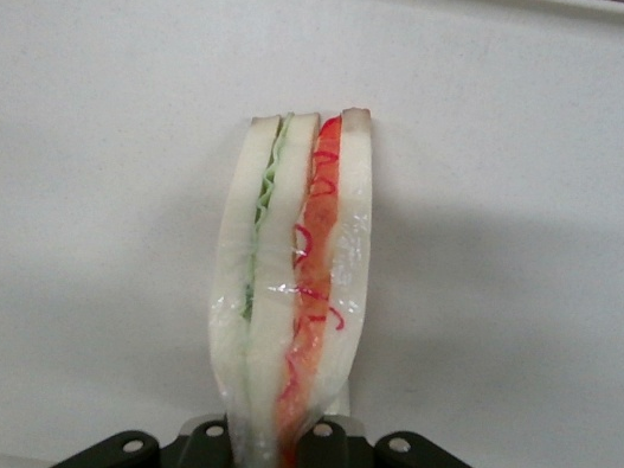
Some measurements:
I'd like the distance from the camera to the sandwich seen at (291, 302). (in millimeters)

about 122 mm

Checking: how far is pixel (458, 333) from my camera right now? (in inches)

about 8.2 in

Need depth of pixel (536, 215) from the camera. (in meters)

about 0.193 m

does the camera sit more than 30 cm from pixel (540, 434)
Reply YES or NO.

NO

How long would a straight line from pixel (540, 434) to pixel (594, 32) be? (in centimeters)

about 17.9 cm

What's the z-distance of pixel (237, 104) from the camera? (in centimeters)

about 18.9 cm

